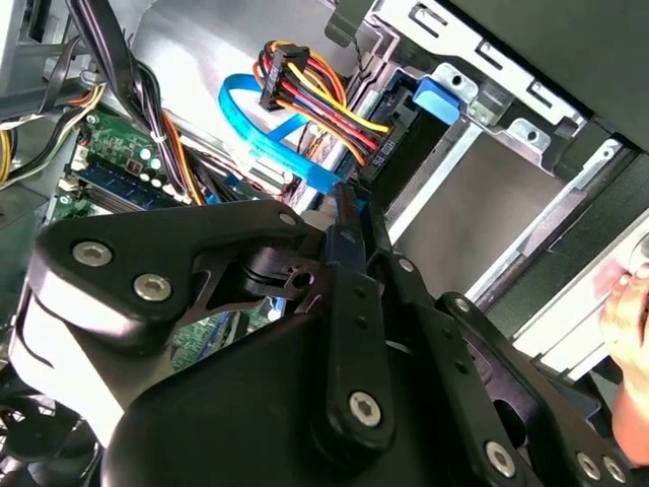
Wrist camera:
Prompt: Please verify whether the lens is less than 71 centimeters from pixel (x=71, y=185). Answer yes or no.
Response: Yes.

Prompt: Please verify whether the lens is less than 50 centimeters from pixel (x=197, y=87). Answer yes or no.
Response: Yes.

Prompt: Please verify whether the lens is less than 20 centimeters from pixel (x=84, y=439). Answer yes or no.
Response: No.

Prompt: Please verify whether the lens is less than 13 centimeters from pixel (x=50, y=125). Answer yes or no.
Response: No.

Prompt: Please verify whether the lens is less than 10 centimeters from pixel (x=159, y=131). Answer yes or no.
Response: No.

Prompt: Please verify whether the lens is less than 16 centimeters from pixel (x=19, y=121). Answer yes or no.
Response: No.

